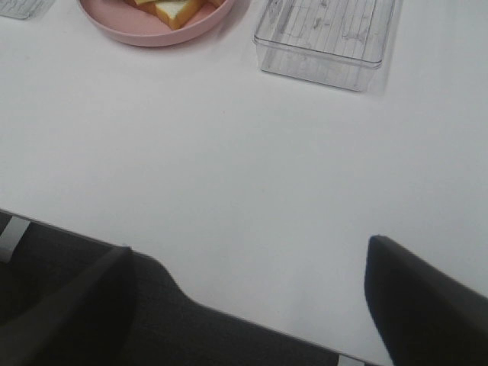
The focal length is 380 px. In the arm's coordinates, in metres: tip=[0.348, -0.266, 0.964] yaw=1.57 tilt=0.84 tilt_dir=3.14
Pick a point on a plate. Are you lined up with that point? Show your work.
Plate: at (124, 23)
Going straight down, the gripper lands at: (236, 330)
Gap right in the image ≈ -0.137 m
Gap up in the image ≈ 0.349 m
Image right, in the arm's axes = (cos(yaw), sin(yaw)) = (cos(1.57), sin(1.57)) = (0.001, 1.000)
Image up, in the arm's axes = (-sin(yaw), cos(yaw)) = (-1.000, 0.001)
Move = gap right · image right + gap up · image up = -0.137 · (0.001, 1.000) + 0.349 · (-1.000, 0.001) = (-0.349, -0.137) m
New position = tip + move = (0.348, -0.266) + (-0.349, -0.137) = (-0.001, -0.403) m
Distance to move = √((-0.349)² + (-0.137)²) = 0.375 m
Lined up (within 0.02 m)? 0.375 ≥ 0.02, so no
